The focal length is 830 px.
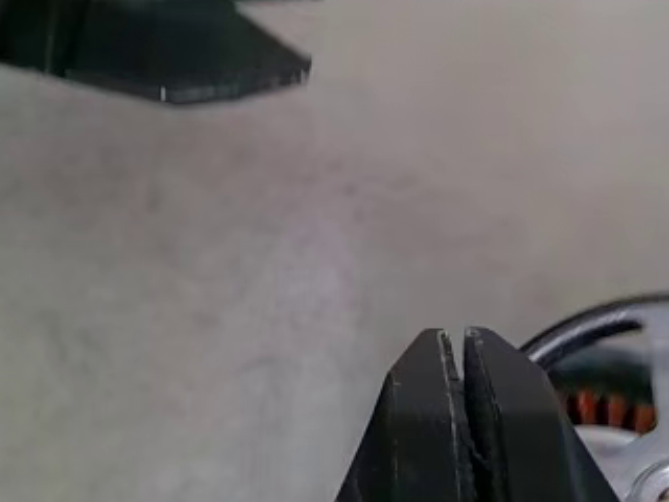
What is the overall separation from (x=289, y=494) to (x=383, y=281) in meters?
0.06

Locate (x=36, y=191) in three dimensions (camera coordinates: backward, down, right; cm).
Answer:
(-20.9, -1.5, -7.4)

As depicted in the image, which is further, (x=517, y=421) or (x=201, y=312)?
(x=201, y=312)

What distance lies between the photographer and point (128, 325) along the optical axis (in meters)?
0.19

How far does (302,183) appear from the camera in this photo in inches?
8.67

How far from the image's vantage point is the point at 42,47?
0.18m

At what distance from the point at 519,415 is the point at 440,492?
0.041 feet

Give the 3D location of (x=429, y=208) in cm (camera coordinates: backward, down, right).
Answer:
(-21.9, -1.1, 2.5)

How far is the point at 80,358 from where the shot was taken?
181mm

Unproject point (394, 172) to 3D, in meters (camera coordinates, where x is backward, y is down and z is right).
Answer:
(-0.226, -0.021, 0.016)

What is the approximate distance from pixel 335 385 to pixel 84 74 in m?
0.09

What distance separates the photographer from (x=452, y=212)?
0.717ft

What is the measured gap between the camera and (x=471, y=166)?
0.753 feet

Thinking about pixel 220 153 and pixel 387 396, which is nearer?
pixel 387 396

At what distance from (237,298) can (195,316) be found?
0.036ft

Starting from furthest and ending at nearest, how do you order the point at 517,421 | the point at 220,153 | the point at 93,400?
the point at 220,153
the point at 93,400
the point at 517,421

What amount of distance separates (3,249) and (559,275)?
13.5 cm

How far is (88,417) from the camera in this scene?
0.566ft

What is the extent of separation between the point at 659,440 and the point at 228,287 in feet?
0.36

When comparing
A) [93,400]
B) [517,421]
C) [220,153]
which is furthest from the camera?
[220,153]

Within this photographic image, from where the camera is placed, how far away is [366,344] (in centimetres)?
19.1

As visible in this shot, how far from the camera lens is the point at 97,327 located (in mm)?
187

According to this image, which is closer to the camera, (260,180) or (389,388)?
(389,388)
